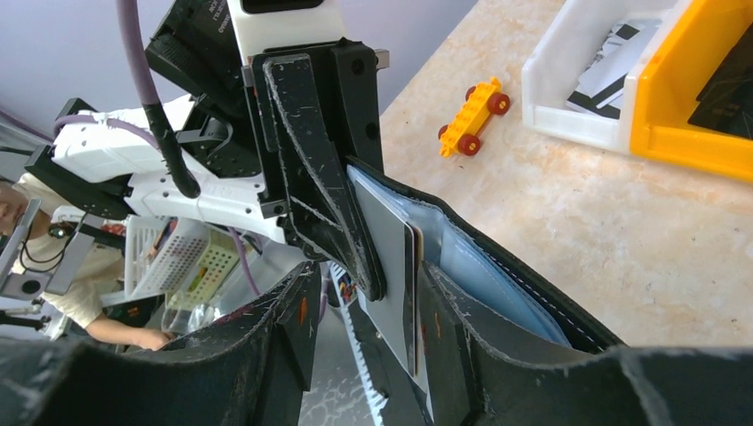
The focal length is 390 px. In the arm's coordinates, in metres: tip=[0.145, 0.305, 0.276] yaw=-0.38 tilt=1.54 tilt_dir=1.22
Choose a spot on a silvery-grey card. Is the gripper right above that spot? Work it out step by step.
Silvery-grey card: at (391, 257)
Where the gripper would land: (400, 285)
Error right in the image ≈ -0.001 m
Error up in the image ≈ 0.013 m
Image right, in the arm's axes = (cos(yaw), sin(yaw)) = (cos(-0.38), sin(-0.38)) = (0.929, -0.371)
Image up, in the arm's axes = (-sin(yaw), cos(yaw)) = (0.371, 0.929)
Move = error right × image right + error up × image up = -0.001 × (0.929, -0.371) + 0.013 × (0.371, 0.929) = (0.004, 0.012) m
Target = tip + move = (0.145, 0.305) + (0.004, 0.012) = (0.149, 0.317) m
Distance to move = √(0.004² + 0.012²) = 0.013 m
Lined up (within 0.02 m)? 0.013 < 0.02, so yes
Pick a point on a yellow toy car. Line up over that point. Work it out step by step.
Yellow toy car: at (471, 115)
Where the gripper would land: (400, 285)
Error right in the image ≈ -0.034 m (as if seen from straight overhead; perspective puts the point's pixel right of the landing spot)
Error up in the image ≈ 0.331 m
Image right, in the arm's axes = (cos(yaw), sin(yaw)) = (cos(-0.38), sin(-0.38)) = (0.929, -0.371)
Image up, in the arm's axes = (-sin(yaw), cos(yaw)) = (0.371, 0.929)
Move = error right × image right + error up × image up = -0.034 × (0.929, -0.371) + 0.331 × (0.371, 0.929) = (0.091, 0.320) m
Target = tip + move = (0.145, 0.305) + (0.091, 0.320) = (0.236, 0.625) m
Distance to move = √(0.091² + 0.320²) = 0.333 m
Lined up to begin with (within 0.02 m)? 0.333 ≥ 0.02, so no
